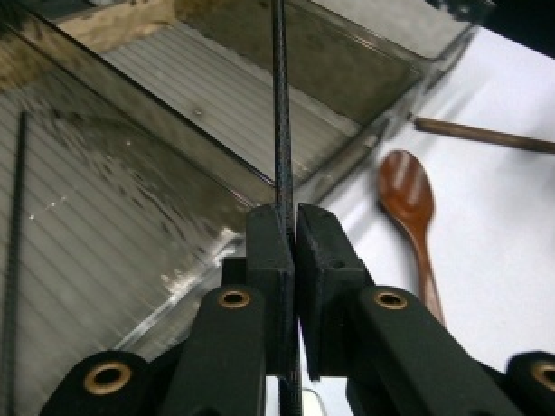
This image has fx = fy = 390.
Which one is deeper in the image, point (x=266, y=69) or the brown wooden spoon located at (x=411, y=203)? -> Point (x=266, y=69)
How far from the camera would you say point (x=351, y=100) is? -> 31.6 cm
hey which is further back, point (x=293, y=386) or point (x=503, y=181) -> Point (x=503, y=181)
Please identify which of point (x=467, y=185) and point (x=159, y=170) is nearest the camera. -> Point (x=159, y=170)
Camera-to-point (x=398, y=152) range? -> 29.6 cm
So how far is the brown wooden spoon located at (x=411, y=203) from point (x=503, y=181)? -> 11.2 cm
